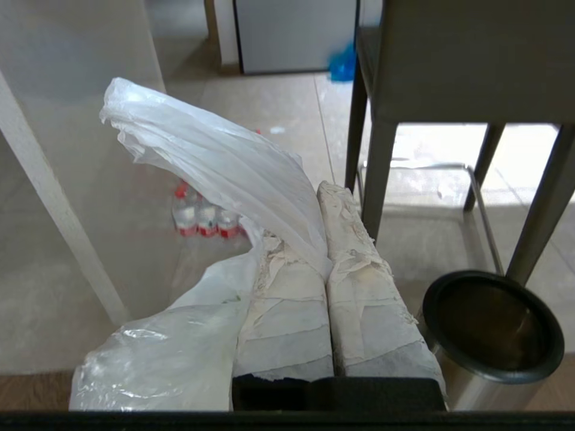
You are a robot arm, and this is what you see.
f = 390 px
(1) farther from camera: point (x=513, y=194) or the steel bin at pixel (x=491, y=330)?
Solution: point (x=513, y=194)
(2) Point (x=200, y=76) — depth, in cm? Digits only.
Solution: 227.0
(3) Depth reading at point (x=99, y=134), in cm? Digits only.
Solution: 71.3
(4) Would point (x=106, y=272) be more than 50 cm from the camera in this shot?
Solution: Yes
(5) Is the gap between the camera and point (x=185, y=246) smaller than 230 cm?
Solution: Yes
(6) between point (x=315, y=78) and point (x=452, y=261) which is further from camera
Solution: point (x=315, y=78)
